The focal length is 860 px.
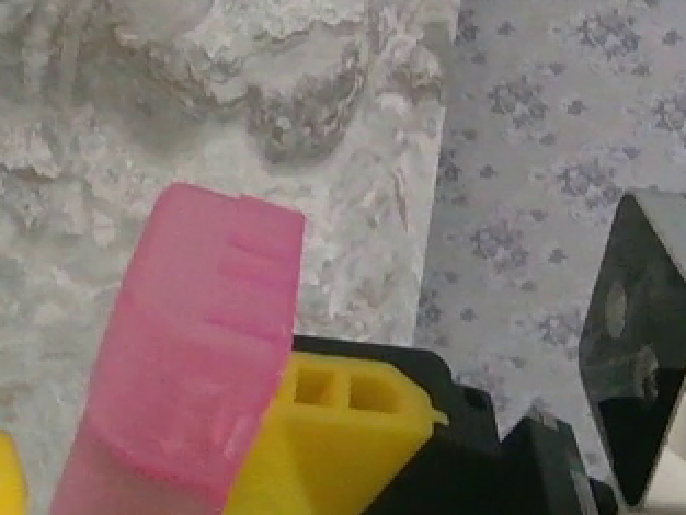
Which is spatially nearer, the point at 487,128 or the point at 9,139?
the point at 9,139

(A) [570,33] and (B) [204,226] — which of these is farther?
(A) [570,33]

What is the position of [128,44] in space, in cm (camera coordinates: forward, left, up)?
(33.6, 8.5, 8.4)

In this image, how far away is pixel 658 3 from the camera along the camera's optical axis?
613mm

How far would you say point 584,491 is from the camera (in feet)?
0.572

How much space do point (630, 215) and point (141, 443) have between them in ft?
0.286

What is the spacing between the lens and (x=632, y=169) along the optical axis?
0.630 meters

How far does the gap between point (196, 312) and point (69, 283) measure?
234 millimetres

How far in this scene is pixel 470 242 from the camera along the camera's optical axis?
694 mm

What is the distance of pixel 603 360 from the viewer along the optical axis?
157 mm

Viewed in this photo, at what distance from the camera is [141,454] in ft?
0.400

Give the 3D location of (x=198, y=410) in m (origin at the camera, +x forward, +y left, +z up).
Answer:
(0.117, 0.019, -0.020)

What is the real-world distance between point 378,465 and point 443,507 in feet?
0.058

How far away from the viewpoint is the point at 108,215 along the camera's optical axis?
345 mm

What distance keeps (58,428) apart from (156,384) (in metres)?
0.248

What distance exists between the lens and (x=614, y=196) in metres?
0.638

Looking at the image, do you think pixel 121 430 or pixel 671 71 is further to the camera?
pixel 671 71

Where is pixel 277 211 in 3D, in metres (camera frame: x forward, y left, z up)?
(0.136, 0.010, 0.007)

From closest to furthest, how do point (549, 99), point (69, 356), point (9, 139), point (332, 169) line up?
point (9, 139)
point (69, 356)
point (332, 169)
point (549, 99)

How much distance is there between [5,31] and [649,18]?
48.7 cm

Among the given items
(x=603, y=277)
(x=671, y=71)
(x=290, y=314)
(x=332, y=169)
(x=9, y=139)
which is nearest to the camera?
(x=290, y=314)

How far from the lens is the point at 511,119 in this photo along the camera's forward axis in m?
0.671

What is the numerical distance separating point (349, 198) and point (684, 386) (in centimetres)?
39.9
